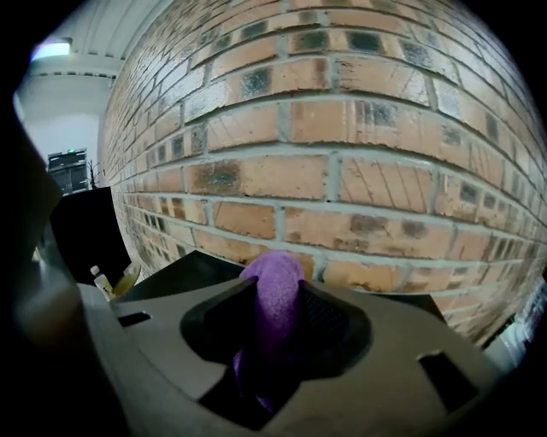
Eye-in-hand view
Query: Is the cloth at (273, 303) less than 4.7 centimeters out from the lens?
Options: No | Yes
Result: No
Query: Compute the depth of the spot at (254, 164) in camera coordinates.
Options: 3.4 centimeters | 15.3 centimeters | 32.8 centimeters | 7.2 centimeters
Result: 15.3 centimeters
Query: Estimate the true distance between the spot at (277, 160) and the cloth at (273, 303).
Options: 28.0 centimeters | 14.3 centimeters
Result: 14.3 centimeters
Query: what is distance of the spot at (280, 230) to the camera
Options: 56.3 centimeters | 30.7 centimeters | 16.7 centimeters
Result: 16.7 centimeters
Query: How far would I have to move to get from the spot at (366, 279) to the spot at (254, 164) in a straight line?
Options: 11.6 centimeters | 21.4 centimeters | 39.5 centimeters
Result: 21.4 centimeters
